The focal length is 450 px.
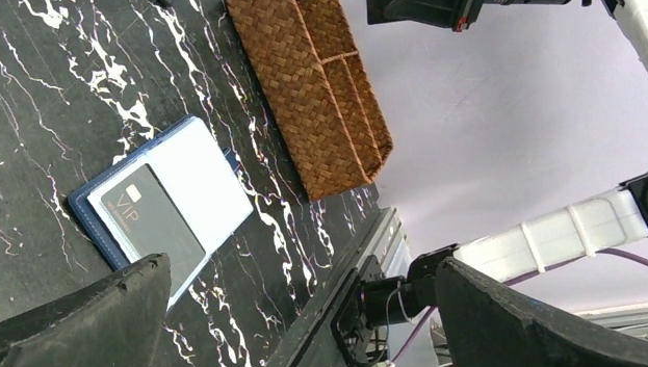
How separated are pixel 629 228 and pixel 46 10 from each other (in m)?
0.54

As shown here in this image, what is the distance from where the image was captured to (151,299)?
0.418 ft

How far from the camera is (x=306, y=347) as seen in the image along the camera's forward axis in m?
0.47

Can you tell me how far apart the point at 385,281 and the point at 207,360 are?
311 mm

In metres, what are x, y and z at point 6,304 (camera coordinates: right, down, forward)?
(-0.163, 0.062, 0.220)

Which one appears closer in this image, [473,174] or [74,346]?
[74,346]

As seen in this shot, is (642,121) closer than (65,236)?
No

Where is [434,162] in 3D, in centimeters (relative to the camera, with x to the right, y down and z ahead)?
(19.6, -3.6, 81.5)

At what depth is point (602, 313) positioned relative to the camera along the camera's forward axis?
2.568 feet

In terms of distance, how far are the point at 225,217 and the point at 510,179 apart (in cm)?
57.3

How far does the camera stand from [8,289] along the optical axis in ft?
0.73

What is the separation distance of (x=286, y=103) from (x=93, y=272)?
12.10 inches

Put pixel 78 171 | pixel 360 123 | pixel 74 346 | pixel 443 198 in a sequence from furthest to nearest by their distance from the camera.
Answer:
pixel 443 198 > pixel 360 123 > pixel 78 171 > pixel 74 346

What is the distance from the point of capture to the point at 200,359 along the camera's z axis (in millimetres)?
327

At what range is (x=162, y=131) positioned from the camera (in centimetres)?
35.7

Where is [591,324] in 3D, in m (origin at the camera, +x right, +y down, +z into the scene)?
(0.053, 0.028, 0.088)

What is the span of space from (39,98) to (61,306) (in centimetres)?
22.9

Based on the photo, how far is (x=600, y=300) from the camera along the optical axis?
2.626ft

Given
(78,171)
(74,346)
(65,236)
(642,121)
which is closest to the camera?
(74,346)

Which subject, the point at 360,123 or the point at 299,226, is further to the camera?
the point at 360,123

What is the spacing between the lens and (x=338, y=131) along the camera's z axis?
1.685 feet

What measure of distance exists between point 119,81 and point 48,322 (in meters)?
0.29

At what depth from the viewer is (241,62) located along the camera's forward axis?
513 millimetres
